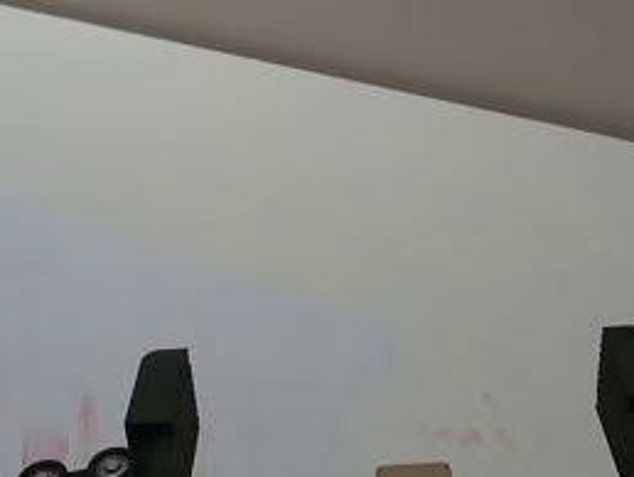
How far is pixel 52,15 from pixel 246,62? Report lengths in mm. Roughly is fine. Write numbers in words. One hundred three millimetres.
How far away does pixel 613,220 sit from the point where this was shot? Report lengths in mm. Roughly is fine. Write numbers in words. Three hundred sixty-one millimetres.
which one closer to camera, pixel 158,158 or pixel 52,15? Pixel 158,158.
